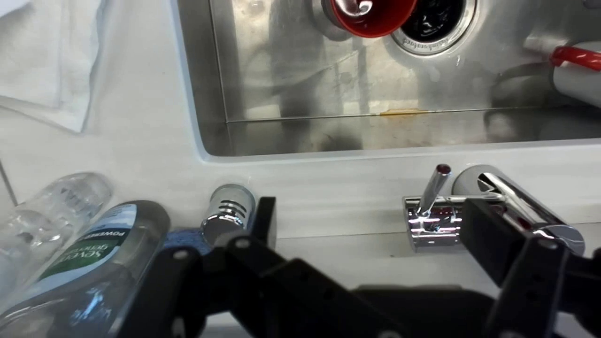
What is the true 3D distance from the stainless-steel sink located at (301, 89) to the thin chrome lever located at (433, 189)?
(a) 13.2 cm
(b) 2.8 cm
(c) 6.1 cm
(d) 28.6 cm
d
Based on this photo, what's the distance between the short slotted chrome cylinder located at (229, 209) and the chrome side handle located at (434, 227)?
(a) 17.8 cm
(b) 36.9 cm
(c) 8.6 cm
a
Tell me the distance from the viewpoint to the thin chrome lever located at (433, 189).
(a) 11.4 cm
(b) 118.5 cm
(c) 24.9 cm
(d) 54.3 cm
c
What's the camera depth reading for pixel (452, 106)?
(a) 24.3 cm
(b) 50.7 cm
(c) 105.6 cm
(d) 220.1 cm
b
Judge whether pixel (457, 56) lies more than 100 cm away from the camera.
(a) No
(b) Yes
a
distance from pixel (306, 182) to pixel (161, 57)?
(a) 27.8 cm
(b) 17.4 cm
b
